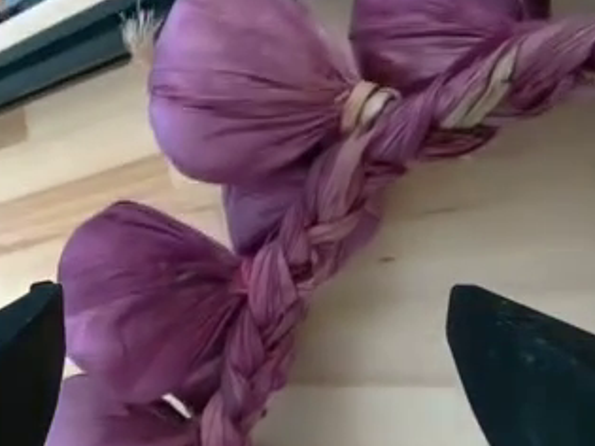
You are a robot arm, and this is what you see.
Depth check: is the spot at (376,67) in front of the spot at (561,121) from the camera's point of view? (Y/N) Y.
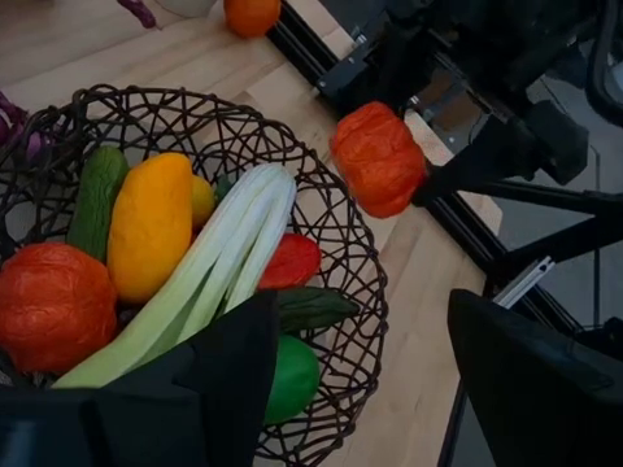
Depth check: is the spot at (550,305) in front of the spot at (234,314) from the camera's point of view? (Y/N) N.
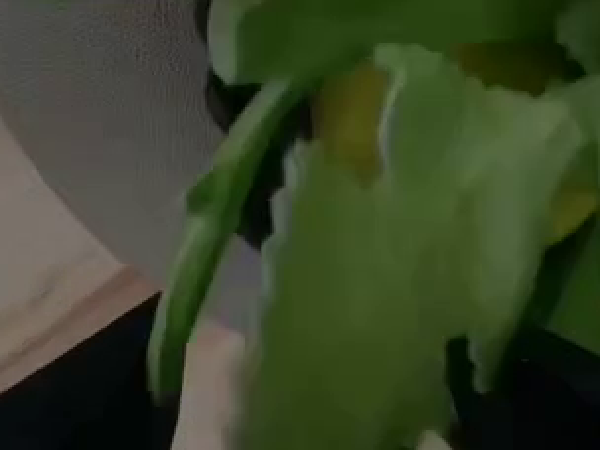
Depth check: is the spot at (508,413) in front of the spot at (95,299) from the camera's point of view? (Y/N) Y.
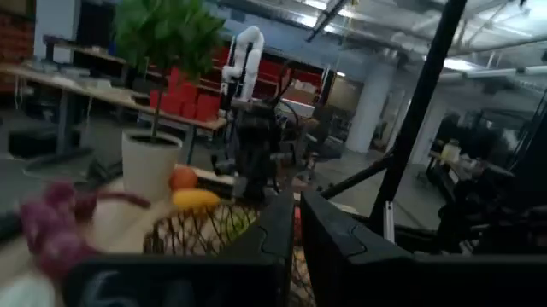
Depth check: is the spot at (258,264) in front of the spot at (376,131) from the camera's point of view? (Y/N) Y.
